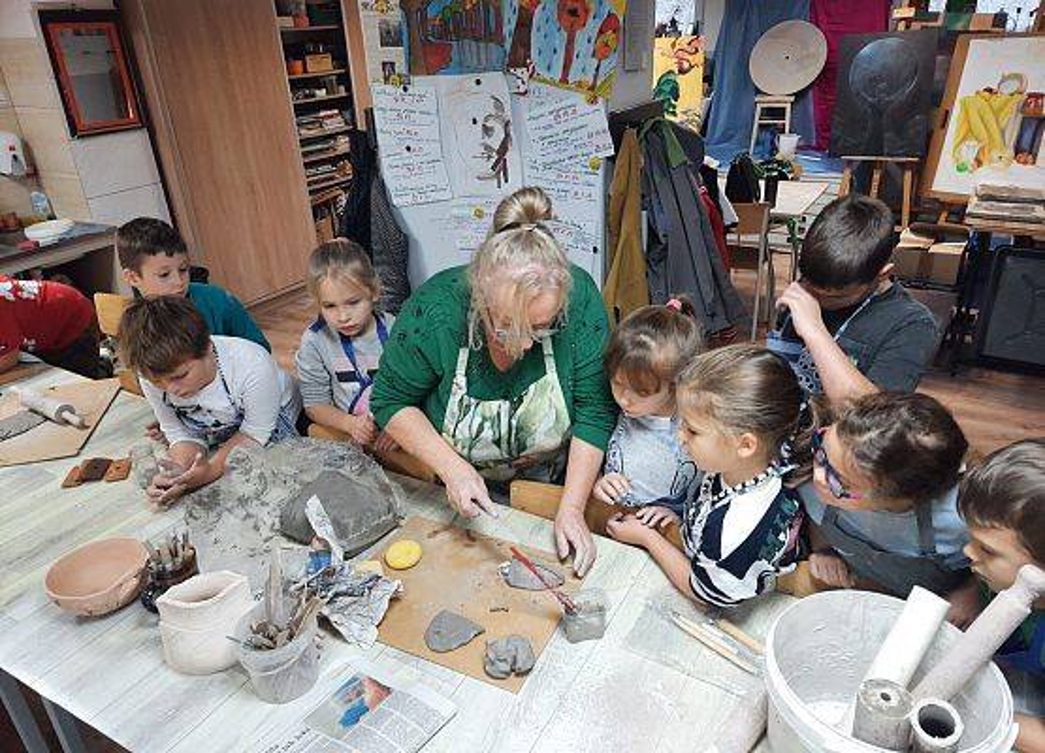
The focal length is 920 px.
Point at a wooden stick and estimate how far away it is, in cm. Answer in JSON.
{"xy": [714, 644], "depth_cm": 135.7}
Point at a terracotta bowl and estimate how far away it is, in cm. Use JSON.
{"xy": [98, 576], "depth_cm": 154.7}
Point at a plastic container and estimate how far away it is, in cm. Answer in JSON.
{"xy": [279, 661], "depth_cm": 129.0}
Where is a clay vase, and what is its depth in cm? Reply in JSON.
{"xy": [202, 622], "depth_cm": 134.3}
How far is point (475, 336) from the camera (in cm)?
172.1
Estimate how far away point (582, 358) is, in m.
1.756
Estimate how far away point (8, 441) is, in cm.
210.1
